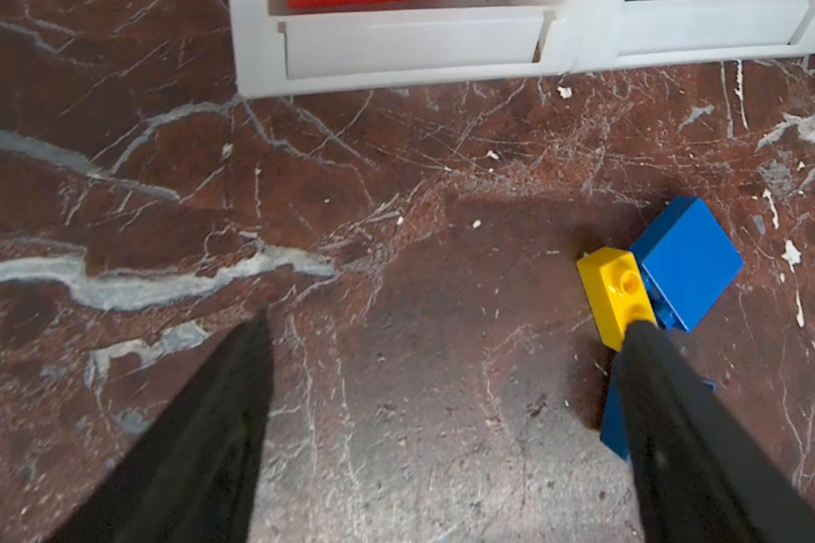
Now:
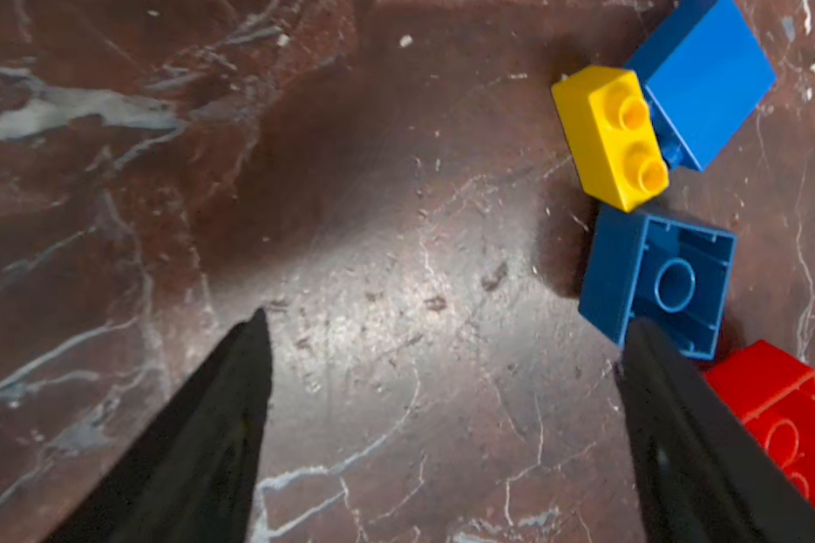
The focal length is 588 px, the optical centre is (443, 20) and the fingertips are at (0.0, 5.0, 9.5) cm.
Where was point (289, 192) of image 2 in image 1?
[399, 326]
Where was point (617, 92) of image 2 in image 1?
[619, 267]
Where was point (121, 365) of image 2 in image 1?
[289, 439]
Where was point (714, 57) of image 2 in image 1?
[692, 244]
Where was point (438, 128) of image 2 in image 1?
[497, 287]
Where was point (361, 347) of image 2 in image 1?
[440, 448]
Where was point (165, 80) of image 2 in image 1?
[330, 244]
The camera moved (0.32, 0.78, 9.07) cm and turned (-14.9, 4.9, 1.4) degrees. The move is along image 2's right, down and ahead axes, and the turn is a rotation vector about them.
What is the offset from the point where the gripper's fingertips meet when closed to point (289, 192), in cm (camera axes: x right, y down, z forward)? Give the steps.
In image 1: (399, 326)
Lens distortion: small
Without the rotation = (399, 326) rotated by (14.9, -4.9, -1.4) degrees = (359, 155)
Shift in x = 359 - 289 = 70 px
Pixels from centre = 359 - 443 = -84 px
Depth = (focal length * move right - pixels from centre * move ahead) / shift = (588 * 0.32 - (-84) * 9.07) / 70 = (188.16 - (-761.88)) / 70 = 950.04 / 70 = 13.6 cm
Right of the camera ~ -3.6 cm
Down from the camera ~ 3.7 cm
From the fingertips = (right, down, depth) - fingertips = (-3.6, 3.7, 13.6) - (0.0, 5.0, 9.5) = (-3.6, -1.3, 4.1) cm
Between the fingers? no
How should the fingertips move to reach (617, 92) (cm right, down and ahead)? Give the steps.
In image 1: (619, 267)
Lens distortion: small
Without the rotation = (619, 267) rotated by (14.9, -4.9, -1.4) degrees = (559, 95)
Shift in x = 559 - 617 = -58 px
Pixels from centre = 559 - 443 = 116 px
Depth = (focal length * move right - pixels from centre * move ahead) / shift = (588 * 0.32 - 116 * 9.07) / (-58) = (188.16 - 1052.12) / (-58) = -863.96 / (-58) = 14.9 cm
Right of the camera = (x - centre x) * depth / focal length = (617 - 443) * 14.9 / 588 = 4.4 cm
Down from the camera = (y - centre y) * depth / focal length = (92 - 20) * 14.9 / 588 = 1.8 cm
From the fingertips = (right, down, depth) - fingertips = (4.4, 1.8, 14.9) - (0.0, 5.0, 9.5) = (4.4, -3.2, 5.4) cm
Between the fingers? no
